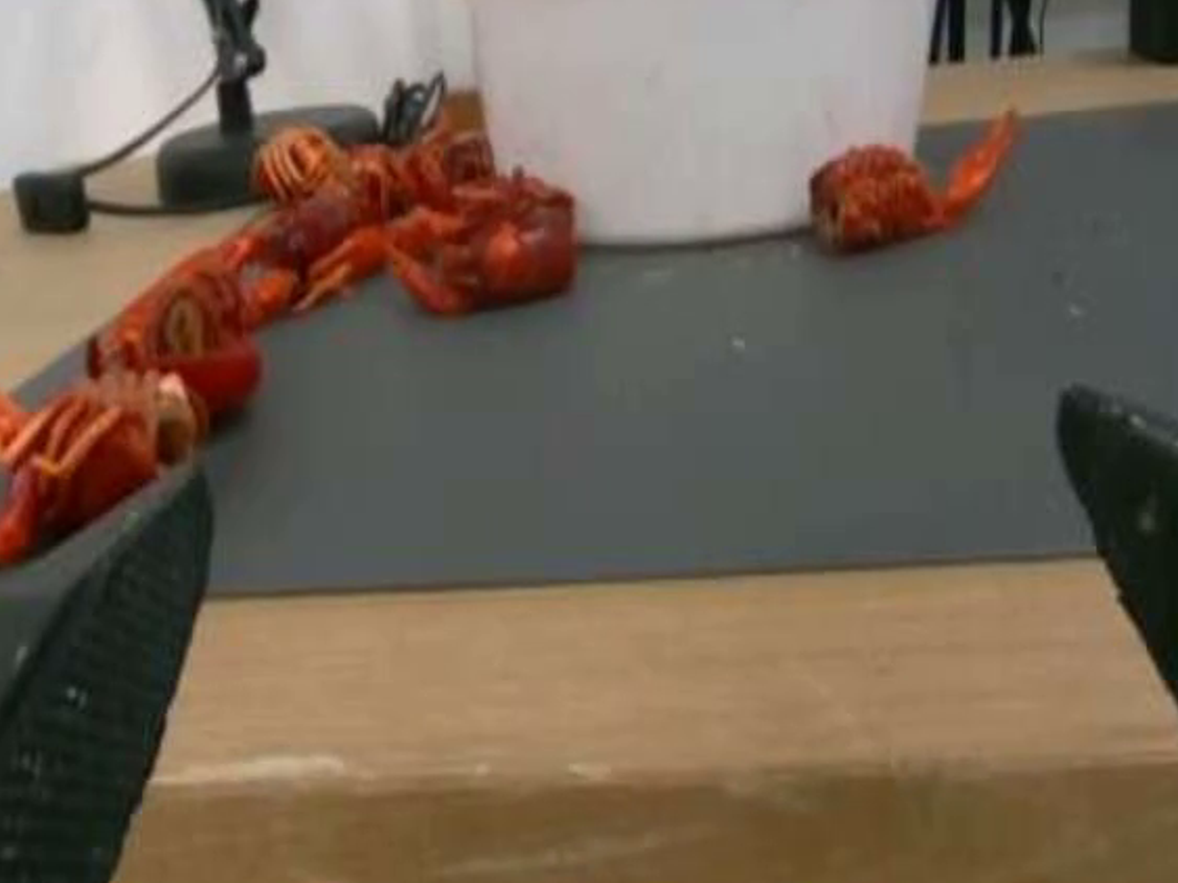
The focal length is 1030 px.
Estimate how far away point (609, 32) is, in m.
0.378
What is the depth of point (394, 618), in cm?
21.0
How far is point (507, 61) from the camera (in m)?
0.413
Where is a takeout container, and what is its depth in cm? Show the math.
Position in the image: (672, 72)
Opposite edges: (487, 110), (925, 53)
Apparent size = sqrt((925 - 487)^2 + (110 - 53)^2) = 442 px
Physical size: about 17.7 cm
Distance from the camera = focal length * physical size / apparent size = 1030 * 17.7 / 442 = 41.2 cm
